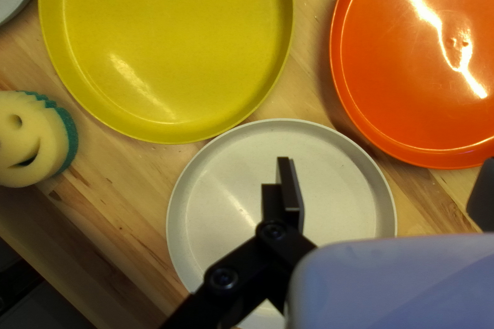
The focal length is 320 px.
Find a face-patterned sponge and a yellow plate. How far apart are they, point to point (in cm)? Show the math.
Face-patterned sponge: at (20, 137), depth ≈ 32.9 cm
Yellow plate: at (169, 65), depth ≈ 34.2 cm
Offset across the image ≈ 16.7 cm
Depth offset = 34.2 - 32.9 = 1.3 cm
Total distance = √(offset across the image² + depth offset²) = √(16.7² + 1.3²) = 16.8 cm
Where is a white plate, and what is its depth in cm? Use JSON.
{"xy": [213, 217], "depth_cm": 37.4}
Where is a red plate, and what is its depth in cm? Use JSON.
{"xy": [437, 59], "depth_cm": 32.9}
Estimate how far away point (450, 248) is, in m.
0.07
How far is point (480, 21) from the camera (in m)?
0.32
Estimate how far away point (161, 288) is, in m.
0.40
